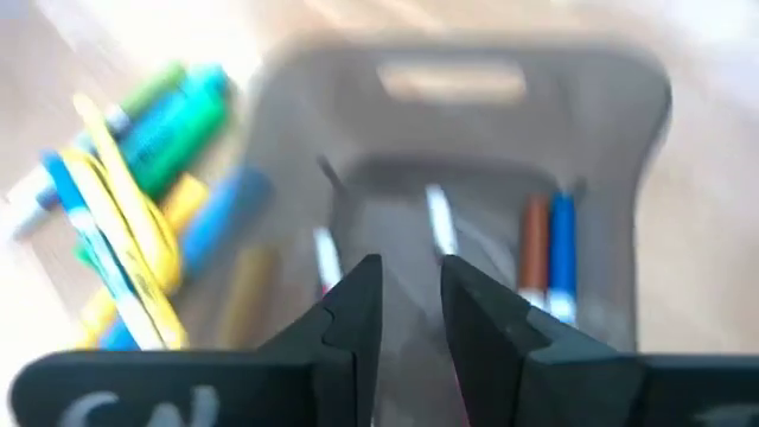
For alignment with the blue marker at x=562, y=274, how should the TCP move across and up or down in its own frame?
To line the gripper up with the blue marker at x=562, y=274 in its own frame, it should move 7.0 centimetres to the right and 2.8 centimetres down.

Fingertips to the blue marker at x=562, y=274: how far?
The fingertips are 9.1 centimetres from the blue marker at x=562, y=274.

